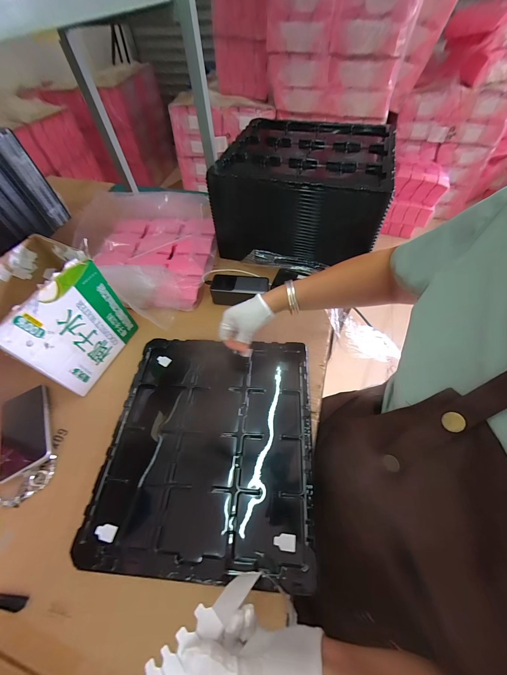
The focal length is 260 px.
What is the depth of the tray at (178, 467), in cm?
44.4
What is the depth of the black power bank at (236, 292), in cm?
60.2
